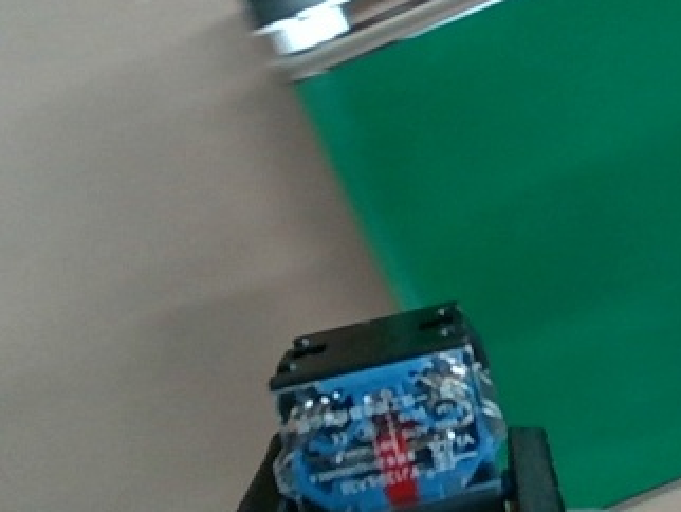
[request] Say how far the surface at (x=193, y=316) is from the surface at (x=265, y=333). Answer in a sentence.
[reply] It comes to 25 mm.
[request] How far is the surface at (x=449, y=70) from where the picture was taken? Answer in a sentence.
[reply] The depth is 196 mm.
[request] Depth ordering question: the surface at (x=157, y=166) in front of the surface at (x=455, y=244) relative to the camera?
[reply] Nope.
[request] Estimate the distance that separates the surface at (x=472, y=303) and the surface at (x=455, y=244). Tell me briefly.
[reply] approx 18 mm
[request] the surface at (x=197, y=193) or the surface at (x=472, y=303) nearer to camera
Tell me briefly.
[reply] Closer: the surface at (x=472, y=303)
[request] Tell me the distance from the viewpoint to the surface at (x=193, y=316). Tell me briefly.
[reply] About 299 mm from the camera.
